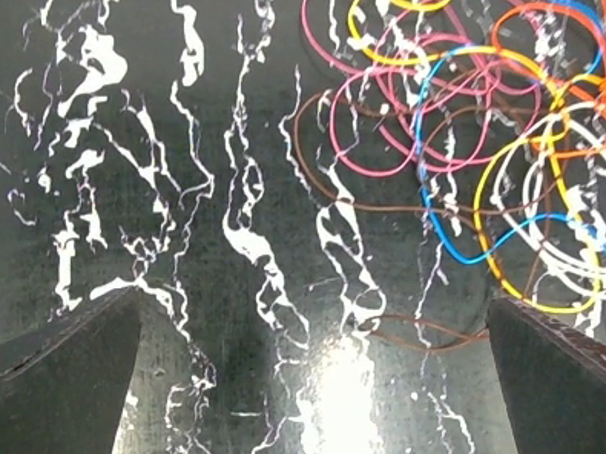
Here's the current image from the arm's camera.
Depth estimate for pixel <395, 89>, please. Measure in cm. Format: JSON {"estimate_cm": 38.3}
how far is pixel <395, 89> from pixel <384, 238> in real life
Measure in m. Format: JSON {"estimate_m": 0.098}
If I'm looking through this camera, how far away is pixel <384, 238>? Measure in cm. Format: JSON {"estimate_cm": 36.0}
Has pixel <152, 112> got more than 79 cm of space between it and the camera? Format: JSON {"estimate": false}
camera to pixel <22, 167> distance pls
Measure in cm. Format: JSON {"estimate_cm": 33.9}
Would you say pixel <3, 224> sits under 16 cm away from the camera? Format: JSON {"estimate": false}
